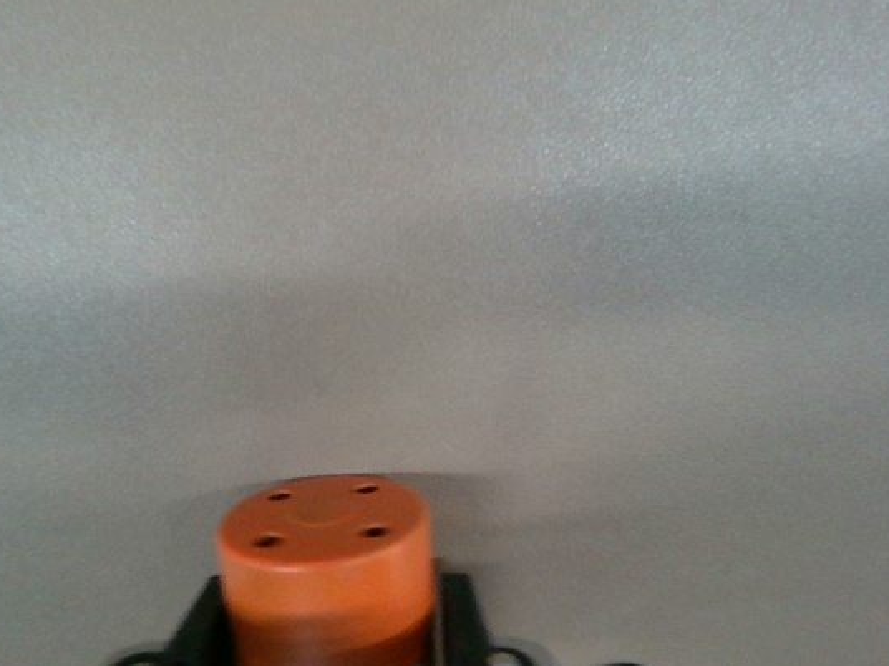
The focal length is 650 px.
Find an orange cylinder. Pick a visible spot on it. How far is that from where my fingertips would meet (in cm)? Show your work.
Where the fingertips would meet: at (341, 607), depth ≈ 16.4 cm
Orange cylinder: at (322, 555), depth ≈ 12.1 cm
Ahead = object depth - fingertip depth = 12.1 - 16.4 = -4.3 cm
Right of the fingertips ≈ -0.1 cm
Down from the fingertips ≈ -2.6 cm
Straight-line distance = sqrt(ahead^2 + right^2 + down^2) = sqrt((-4.3)^2 + (-0.1)^2 + (-2.6)^2) = 5.0 cm
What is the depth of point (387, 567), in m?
0.123
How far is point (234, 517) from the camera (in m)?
0.139
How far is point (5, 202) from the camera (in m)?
0.144
